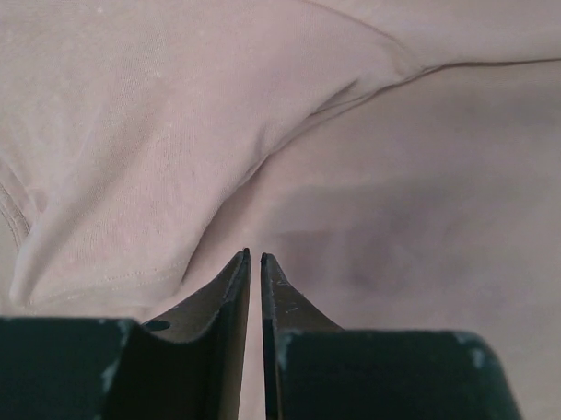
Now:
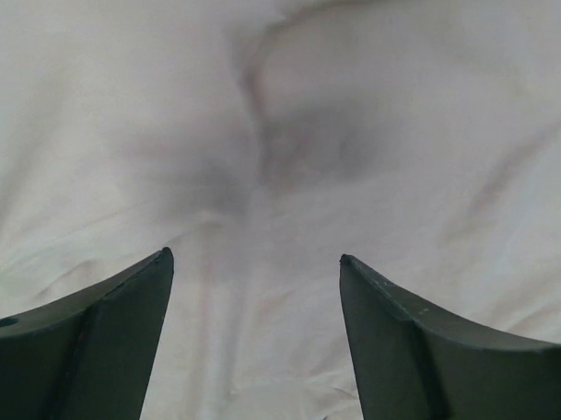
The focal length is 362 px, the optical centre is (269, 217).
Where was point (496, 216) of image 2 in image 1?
out of view
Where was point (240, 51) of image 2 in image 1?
[344, 112]
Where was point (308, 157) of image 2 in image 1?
[404, 236]
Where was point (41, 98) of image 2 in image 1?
[141, 138]
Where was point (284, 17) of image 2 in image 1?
[398, 80]
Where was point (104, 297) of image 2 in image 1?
on the gripper
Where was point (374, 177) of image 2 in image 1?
[485, 273]
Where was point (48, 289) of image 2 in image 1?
hidden
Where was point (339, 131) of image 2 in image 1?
[447, 212]
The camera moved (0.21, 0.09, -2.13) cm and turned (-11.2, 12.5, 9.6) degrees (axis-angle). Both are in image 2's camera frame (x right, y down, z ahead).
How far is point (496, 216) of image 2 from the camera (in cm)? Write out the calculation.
Match in image 1: out of view, so can't triangulate
Depth by eye ≈ 23.1 cm
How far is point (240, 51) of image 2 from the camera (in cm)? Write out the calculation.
Match in image 1: (344, 112)
Lens distortion: small
With the camera's turn undone = (344, 112) rotated by (11.2, -12.5, -9.6) degrees = (241, 27)
Shift in y = 27 - 51 = -24 px
Pixels from centre = 27 - 217 = -190 px
Depth = (focal length * move down - pixels from centre * move ahead) / shift = (362 * 0.09 - (-190) * (-2.13)) / (-24) = (32.58 - 404.7) / (-24) = -372.12 / (-24) = 15.5 cm
